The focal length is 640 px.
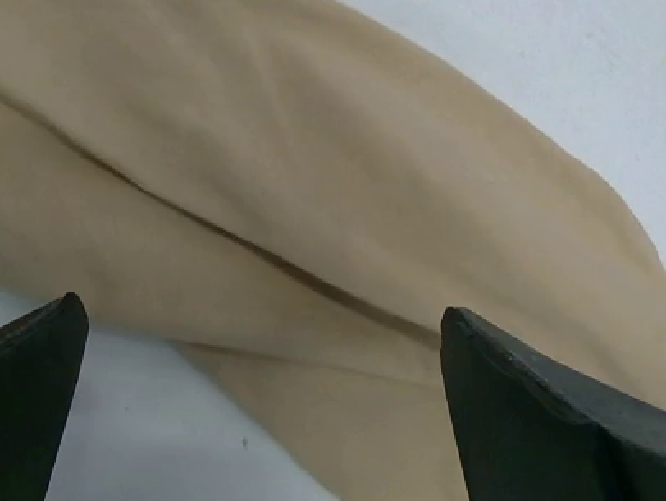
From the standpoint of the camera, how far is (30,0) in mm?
179

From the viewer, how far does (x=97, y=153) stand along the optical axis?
0.194 meters

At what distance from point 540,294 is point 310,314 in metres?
0.102

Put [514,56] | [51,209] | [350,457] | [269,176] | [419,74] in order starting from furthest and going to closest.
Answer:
[514,56], [350,457], [419,74], [269,176], [51,209]

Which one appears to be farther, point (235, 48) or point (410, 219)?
point (410, 219)

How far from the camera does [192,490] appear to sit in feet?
0.751

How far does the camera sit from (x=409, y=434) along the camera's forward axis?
0.919 ft

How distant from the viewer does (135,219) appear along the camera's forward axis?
0.208 metres

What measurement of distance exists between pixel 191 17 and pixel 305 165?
0.061 m

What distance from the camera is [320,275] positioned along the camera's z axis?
9.24 inches

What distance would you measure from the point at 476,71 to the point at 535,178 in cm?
5.3

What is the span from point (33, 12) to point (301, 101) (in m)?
0.087

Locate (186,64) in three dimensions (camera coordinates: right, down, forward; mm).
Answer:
(-46, -59, 199)

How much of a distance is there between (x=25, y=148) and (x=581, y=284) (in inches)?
9.14

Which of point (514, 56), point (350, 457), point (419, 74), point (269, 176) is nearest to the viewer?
point (269, 176)

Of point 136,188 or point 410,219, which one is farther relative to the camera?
point 410,219

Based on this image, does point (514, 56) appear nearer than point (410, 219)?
No

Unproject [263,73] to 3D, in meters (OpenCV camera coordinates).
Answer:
(-0.023, -0.059, 0.211)

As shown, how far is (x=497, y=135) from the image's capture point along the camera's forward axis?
0.268 metres

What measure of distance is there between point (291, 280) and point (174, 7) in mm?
102

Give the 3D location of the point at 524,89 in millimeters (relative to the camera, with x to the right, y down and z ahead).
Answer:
(88, -74, 301)

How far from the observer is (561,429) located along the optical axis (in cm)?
8.7

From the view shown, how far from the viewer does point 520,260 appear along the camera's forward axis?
0.269 m
